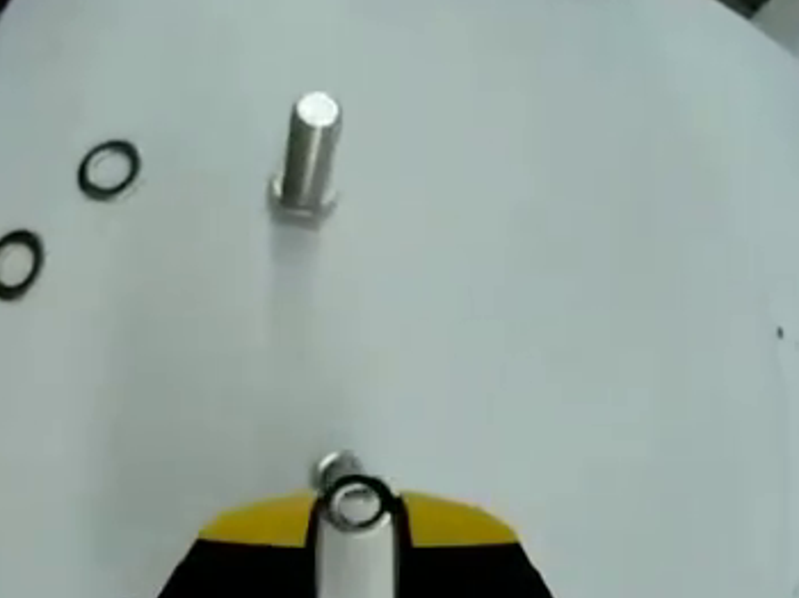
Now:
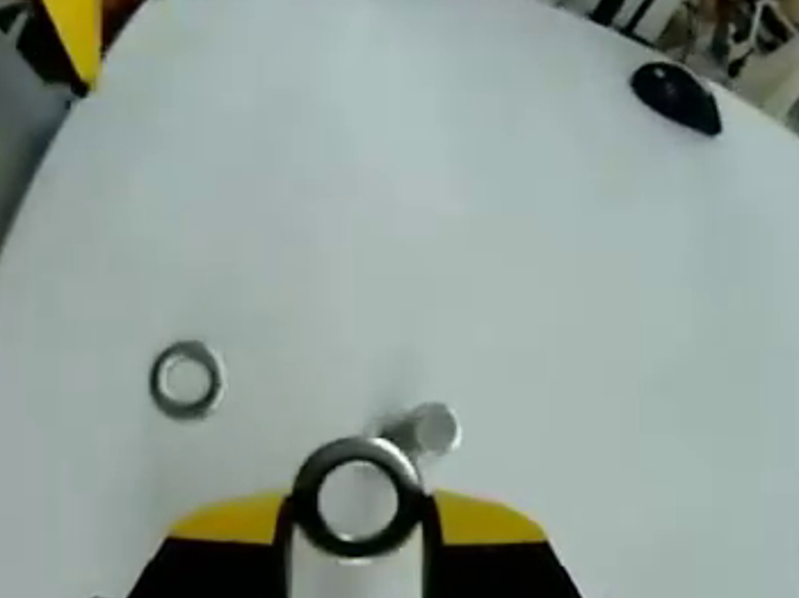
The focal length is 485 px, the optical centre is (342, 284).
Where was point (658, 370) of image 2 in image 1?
[566, 143]
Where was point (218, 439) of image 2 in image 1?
[142, 218]
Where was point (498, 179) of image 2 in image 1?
[383, 1]
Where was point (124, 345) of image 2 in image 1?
[56, 161]
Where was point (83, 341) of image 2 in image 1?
[20, 167]
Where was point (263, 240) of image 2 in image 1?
[174, 62]
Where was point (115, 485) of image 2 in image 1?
[50, 280]
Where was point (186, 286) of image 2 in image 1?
[109, 106]
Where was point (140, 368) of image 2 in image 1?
[71, 175]
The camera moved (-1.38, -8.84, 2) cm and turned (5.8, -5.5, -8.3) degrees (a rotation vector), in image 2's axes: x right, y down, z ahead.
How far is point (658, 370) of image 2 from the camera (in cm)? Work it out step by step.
Same point in image 1: (566, 143)
Lens distortion: too large to triangulate
Estimated depth ≈ 23.8 cm
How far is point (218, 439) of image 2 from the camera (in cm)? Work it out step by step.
Same point in image 1: (142, 218)
Lens distortion: too large to triangulate
Estimated depth ≈ 20.0 cm
